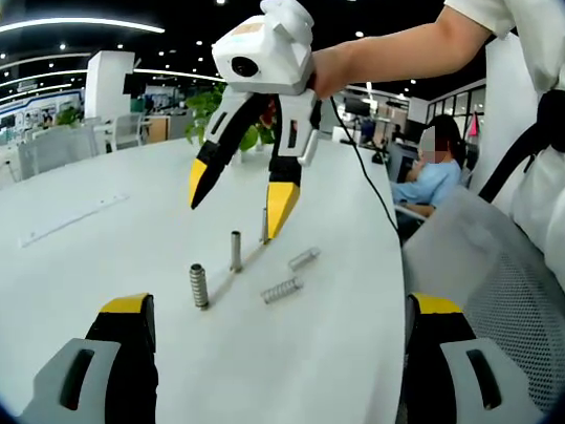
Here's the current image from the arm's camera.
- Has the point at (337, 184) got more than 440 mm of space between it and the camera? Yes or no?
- yes
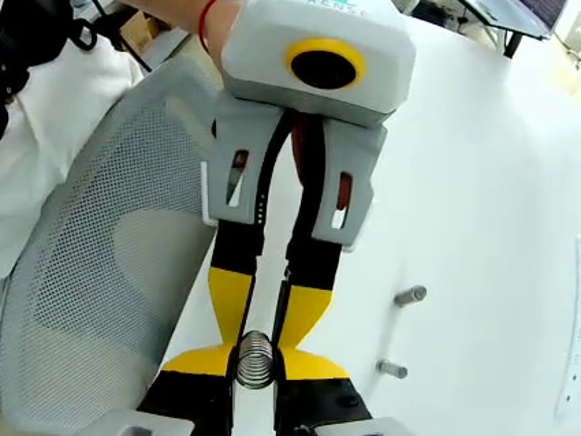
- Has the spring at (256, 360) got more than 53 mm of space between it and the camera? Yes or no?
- yes
